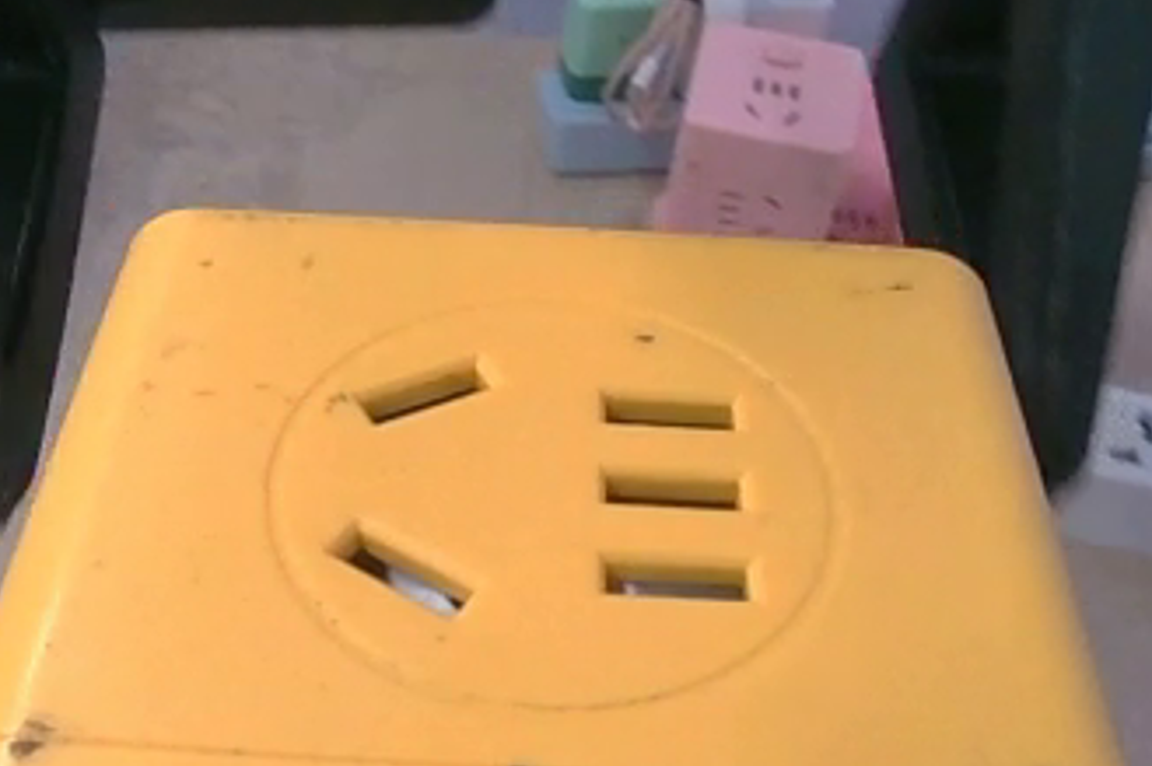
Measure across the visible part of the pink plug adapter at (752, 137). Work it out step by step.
Real size ≈ 5.8 cm
Edge pixels: (682, 119), (848, 163)
Size in pixels = √((848 − 682)² + (163 − 119)²) = 172 px
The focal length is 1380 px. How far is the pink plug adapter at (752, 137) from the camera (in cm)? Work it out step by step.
Depth = focal length × real size / size in pixels = 1380 × 5.8 / 172 = 46.5 cm
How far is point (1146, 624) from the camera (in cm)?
44.2
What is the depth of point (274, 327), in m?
0.08
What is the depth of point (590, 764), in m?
0.06
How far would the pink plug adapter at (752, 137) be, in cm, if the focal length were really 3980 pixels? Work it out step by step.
Depth = focal length × real size / size in pixels = 3980 × 5.8 / 172 = 134.2 cm
